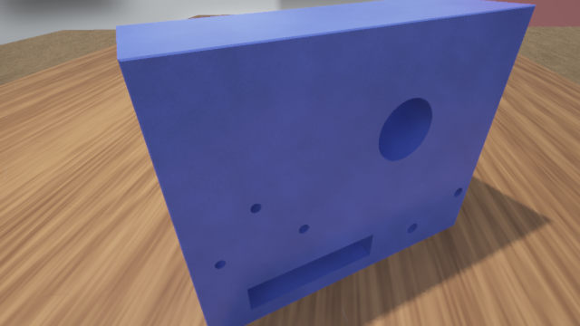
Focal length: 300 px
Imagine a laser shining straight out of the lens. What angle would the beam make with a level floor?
33°

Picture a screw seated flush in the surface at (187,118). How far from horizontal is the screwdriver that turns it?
0°

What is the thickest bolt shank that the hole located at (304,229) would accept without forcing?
5 millimetres

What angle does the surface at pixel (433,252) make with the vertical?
90°

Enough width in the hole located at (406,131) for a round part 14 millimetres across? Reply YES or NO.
YES

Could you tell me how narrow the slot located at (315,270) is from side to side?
16 millimetres

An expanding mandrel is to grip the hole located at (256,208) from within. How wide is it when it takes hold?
4 millimetres

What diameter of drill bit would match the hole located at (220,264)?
4 millimetres

